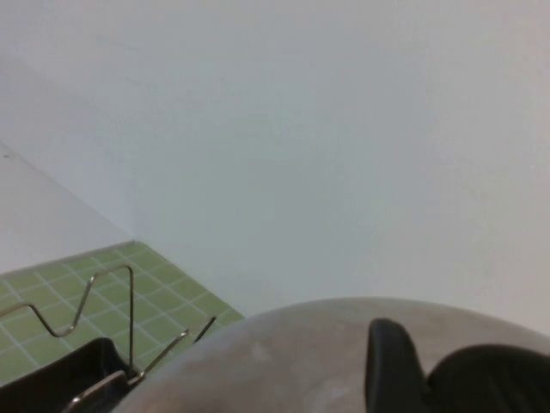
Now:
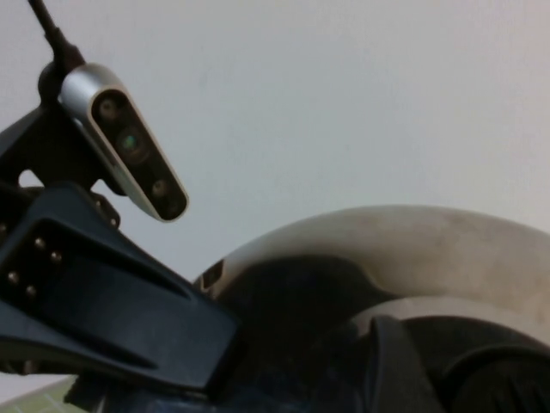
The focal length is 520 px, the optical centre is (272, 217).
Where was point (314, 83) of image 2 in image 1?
out of view
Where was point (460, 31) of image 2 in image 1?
out of view
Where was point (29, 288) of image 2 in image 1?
moved
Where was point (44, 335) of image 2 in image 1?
moved
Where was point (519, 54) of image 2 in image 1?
out of view
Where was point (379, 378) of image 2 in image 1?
on the gripper
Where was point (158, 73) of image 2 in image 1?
out of view
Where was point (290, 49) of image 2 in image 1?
out of view
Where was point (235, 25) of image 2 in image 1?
out of view
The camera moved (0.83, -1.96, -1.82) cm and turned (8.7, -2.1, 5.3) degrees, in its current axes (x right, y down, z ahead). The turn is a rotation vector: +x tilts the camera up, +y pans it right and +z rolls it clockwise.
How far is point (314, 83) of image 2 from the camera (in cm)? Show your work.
Match in image 1: out of view, so can't triangulate
Estimated depth ≈ 47.7 cm
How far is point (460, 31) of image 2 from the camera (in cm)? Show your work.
Match in image 1: out of view, so can't triangulate
Estimated depth ≈ 38.6 cm
